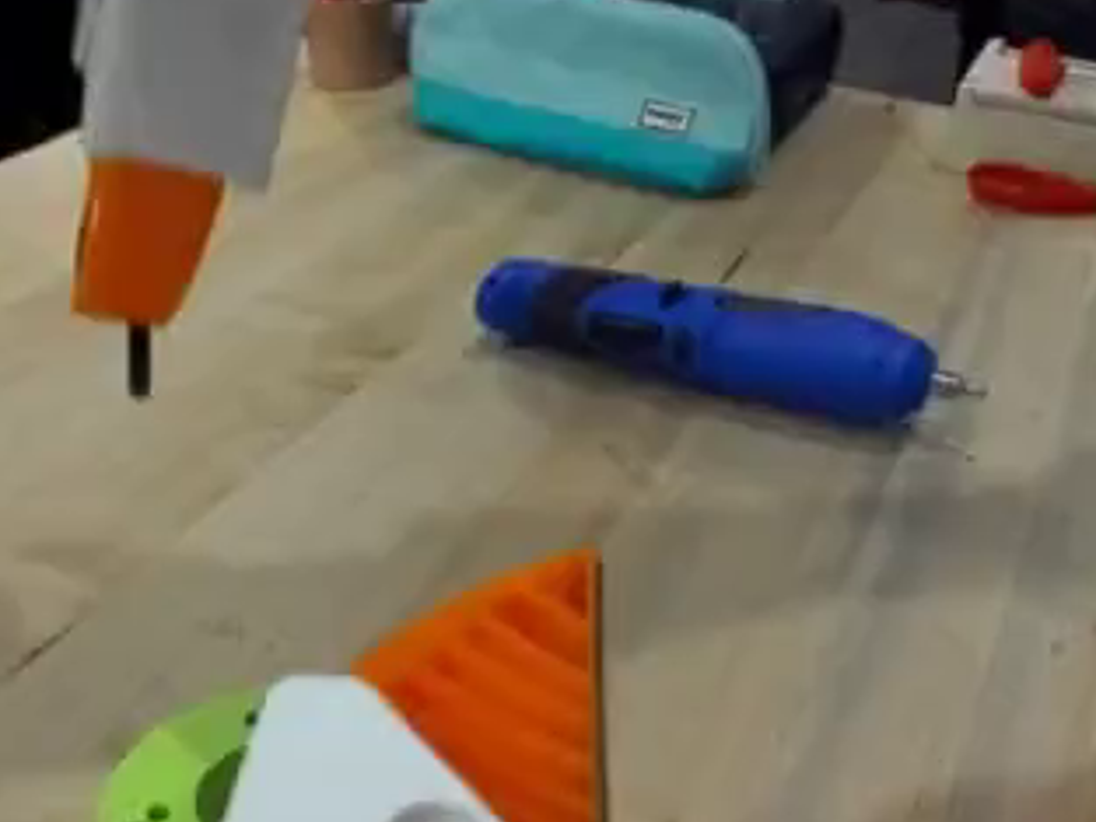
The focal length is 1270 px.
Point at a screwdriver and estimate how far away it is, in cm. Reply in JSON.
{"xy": [705, 337], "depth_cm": 55.2}
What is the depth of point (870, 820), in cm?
37.6
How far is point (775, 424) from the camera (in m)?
0.555
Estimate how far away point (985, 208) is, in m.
0.764
